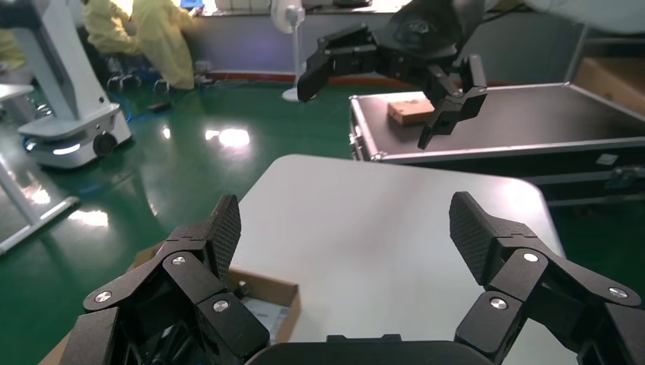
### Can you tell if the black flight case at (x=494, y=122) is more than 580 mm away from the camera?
Yes.

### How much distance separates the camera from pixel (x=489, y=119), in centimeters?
148.1

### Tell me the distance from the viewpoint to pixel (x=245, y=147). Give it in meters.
2.333

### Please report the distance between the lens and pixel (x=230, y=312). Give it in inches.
3.3

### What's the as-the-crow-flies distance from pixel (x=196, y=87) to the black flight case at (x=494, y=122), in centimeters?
283.9

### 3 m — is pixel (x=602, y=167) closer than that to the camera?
Yes.

